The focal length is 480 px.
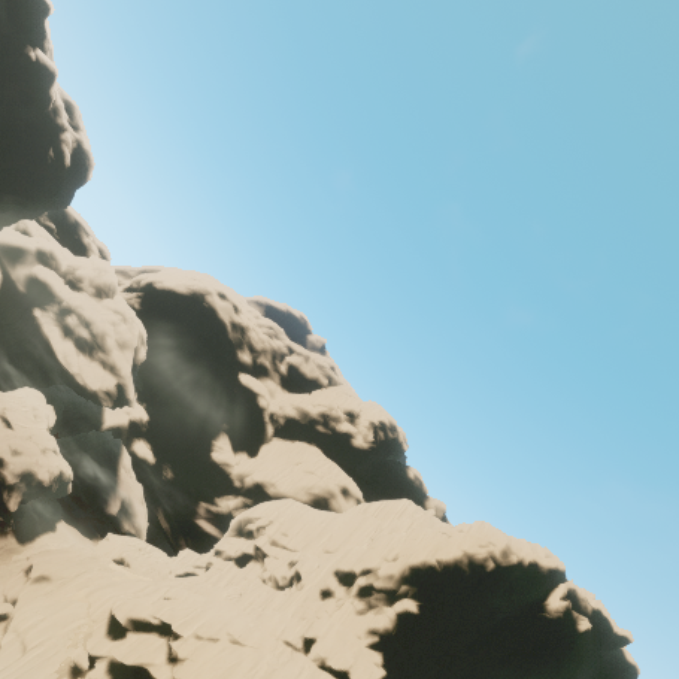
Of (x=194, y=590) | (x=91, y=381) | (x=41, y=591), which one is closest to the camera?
(x=41, y=591)

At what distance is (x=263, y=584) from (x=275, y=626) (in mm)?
12386

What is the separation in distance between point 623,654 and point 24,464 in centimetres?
6754

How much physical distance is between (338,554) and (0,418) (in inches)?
1691

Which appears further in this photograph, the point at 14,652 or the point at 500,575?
the point at 500,575

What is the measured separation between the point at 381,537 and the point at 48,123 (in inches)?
2451

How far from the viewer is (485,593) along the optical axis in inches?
1773

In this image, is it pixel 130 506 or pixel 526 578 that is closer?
pixel 526 578

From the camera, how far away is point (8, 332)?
74771 mm

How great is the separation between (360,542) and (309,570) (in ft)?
32.4

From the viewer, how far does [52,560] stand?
4507cm

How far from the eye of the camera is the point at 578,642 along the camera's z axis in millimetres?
44211

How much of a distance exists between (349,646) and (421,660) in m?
6.58

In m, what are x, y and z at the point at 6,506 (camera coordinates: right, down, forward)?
(-35.54, 17.71, 48.86)

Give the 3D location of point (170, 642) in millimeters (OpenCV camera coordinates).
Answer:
(-13625, 24140, 37766)

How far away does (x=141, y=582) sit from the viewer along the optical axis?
166 feet

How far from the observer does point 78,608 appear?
135 ft

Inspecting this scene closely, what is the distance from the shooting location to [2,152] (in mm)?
50571

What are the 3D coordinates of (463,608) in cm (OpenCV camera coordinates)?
(1092, 2414, 4429)

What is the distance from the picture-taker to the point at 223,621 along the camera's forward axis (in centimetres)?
4059

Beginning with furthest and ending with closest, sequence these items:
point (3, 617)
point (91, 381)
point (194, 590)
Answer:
point (91, 381) → point (194, 590) → point (3, 617)

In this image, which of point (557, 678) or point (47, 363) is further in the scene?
point (47, 363)

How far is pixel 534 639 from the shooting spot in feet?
139
